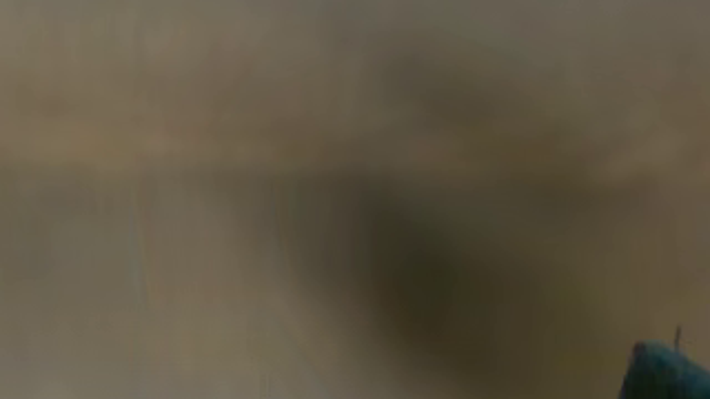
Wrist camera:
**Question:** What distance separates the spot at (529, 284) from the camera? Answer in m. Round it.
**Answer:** 0.41 m

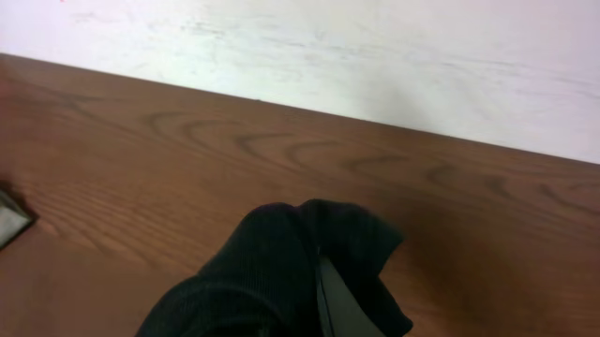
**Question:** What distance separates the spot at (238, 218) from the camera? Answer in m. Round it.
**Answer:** 0.47 m

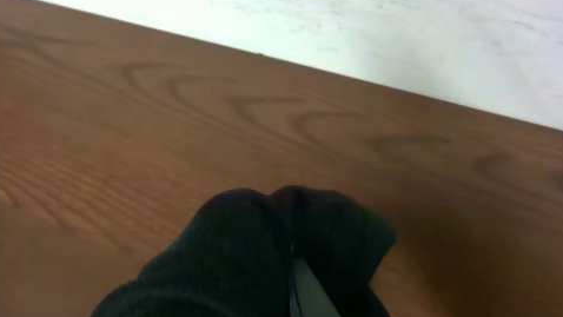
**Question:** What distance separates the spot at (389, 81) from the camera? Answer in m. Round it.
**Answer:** 0.55 m

